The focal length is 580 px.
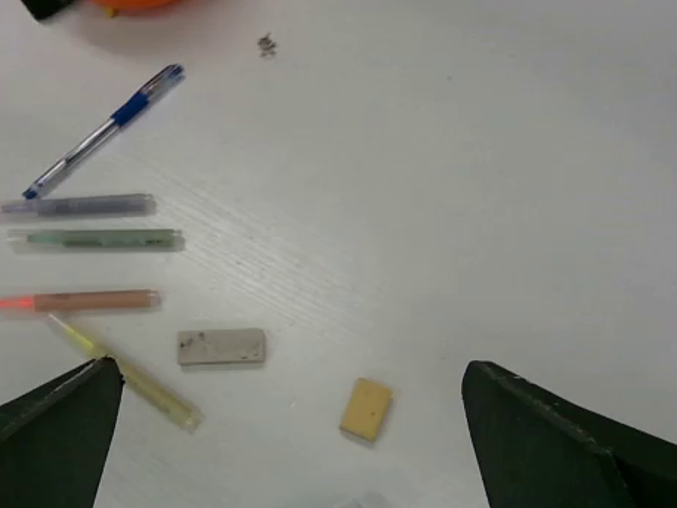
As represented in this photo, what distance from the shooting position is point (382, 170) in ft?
1.365

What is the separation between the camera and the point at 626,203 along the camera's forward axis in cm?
41.4

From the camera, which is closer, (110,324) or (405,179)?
(110,324)

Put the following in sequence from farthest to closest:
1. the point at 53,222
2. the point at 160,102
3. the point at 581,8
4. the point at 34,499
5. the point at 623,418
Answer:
the point at 581,8 → the point at 160,102 → the point at 53,222 → the point at 623,418 → the point at 34,499

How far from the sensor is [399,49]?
1.494ft

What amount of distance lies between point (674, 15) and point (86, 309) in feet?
1.593

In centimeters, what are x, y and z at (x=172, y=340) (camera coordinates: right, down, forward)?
(-10.7, 5.5, 36.3)

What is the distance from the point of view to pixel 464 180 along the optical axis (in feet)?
1.363

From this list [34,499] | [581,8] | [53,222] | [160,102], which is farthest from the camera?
[581,8]

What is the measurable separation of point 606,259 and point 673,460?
0.341 metres

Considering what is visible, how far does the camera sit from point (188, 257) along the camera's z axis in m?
0.385

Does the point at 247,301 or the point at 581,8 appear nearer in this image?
the point at 247,301

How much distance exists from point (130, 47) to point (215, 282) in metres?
0.207

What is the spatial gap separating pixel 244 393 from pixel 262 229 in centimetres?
11.1

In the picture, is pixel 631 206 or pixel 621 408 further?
pixel 631 206

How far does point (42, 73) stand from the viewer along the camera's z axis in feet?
1.431

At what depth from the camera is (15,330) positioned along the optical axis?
1.182ft

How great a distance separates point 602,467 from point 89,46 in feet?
1.551

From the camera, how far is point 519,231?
0.403 metres

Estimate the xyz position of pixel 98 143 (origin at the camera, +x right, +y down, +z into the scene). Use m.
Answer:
(-0.174, -0.080, 0.413)

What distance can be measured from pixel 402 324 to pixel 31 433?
294mm

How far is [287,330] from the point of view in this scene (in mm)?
369

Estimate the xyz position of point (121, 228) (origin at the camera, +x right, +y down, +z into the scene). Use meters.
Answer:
(-0.149, -0.018, 0.390)
